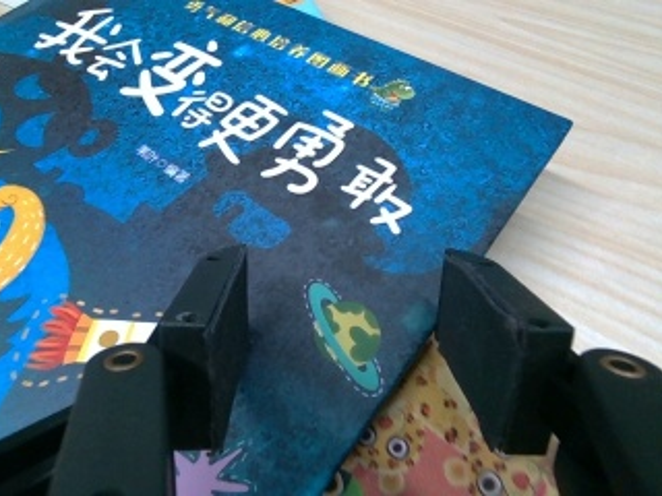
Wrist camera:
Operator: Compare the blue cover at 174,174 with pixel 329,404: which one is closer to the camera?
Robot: Pixel 329,404.
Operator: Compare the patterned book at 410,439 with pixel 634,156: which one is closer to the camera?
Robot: The patterned book at 410,439.
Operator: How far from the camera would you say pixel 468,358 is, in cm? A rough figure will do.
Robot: 8 cm.
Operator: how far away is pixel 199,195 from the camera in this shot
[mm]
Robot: 115 mm.
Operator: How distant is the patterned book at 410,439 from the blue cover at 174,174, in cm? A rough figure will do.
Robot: 9 cm.
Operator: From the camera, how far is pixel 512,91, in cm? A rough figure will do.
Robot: 21 cm.
